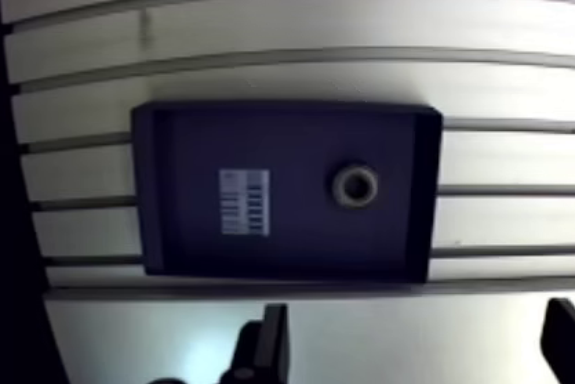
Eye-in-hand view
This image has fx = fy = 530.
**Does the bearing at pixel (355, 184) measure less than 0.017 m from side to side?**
No.

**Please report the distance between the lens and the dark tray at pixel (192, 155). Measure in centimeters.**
36.9 cm.

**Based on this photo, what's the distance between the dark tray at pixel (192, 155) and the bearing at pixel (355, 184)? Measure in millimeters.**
119 mm.

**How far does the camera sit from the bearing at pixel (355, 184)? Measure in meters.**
0.376 m.

